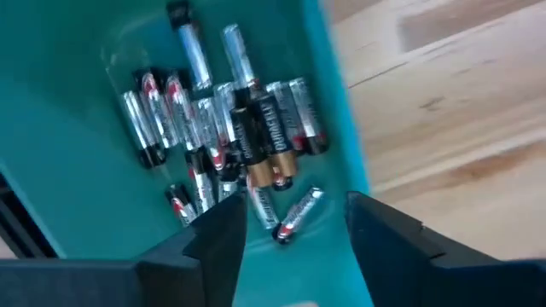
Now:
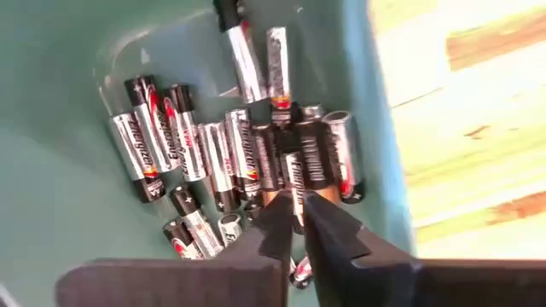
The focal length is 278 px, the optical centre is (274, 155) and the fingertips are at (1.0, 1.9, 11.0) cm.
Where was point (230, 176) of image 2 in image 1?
[220, 145]
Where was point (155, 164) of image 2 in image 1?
[157, 137]
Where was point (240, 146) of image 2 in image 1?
[227, 118]
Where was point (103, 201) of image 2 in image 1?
[112, 170]
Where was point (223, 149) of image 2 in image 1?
[213, 122]
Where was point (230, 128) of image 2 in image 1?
[218, 102]
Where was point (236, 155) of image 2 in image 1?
[224, 126]
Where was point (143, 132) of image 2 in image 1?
[147, 111]
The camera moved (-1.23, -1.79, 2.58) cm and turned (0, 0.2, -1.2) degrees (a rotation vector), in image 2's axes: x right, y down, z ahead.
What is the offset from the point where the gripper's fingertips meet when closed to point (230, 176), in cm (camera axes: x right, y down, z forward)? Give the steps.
Match in image 1: (220, 145)
Lens distortion: small
With the camera's turn undone = (220, 145) rotated by (0, -0.2, 1.2) degrees = (219, 144)
Shift in y = 144 - 176 = -32 px
Pixels from centre = 144 - 155 = -11 px
Depth = (focal length * move down - pixels from centre * move ahead) / shift = (278 * (-1.79) - (-11) * 2.58) / (-32) = (-497.62 - (-28.38)) / (-32) = -469.24 / (-32) = 14.7 cm
Right of the camera = (x - centre x) * depth / focal length = (230 - 274) * 14.7 / 278 = -2.3 cm
Down from the camera = (y - centre y) * depth / focal length = (176 - 155) * 14.7 / 278 = 1.1 cm
Offset = (right, down, depth) - fingertips = (-2.3, 1.1, 14.7) - (1.0, 1.9, 11.0) = (-3.3, -0.8, 3.7) cm
Is that point where the fingertips would close? no
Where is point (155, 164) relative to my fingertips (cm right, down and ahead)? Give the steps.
Match in image 1: (157, 137)
Lens distortion: small
With the camera's turn undone = (157, 137) rotated by (0, -0.2, 1.2) degrees = (156, 135)
Shift in y = 135 - 164 = -29 px
Pixels from centre = 135 - 155 = -20 px
Depth = (focal length * move down - pixels from centre * move ahead) / shift = (278 * (-1.79) - (-20) * 2.58) / (-29) = (-497.62 - (-51.6)) / (-29) = -446.02 / (-29) = 15.4 cm
Right of the camera = (x - centre x) * depth / focal length = (155 - 274) * 15.4 / 278 = -6.6 cm
Down from the camera = (y - centre y) * depth / focal length = (164 - 155) * 15.4 / 278 = 0.5 cm
Offset = (right, down, depth) - fingertips = (-6.6, 0.5, 15.4) - (1.0, 1.9, 11.0) = (-7.6, -1.4, 4.4) cm
Is that point where the fingertips would close? no
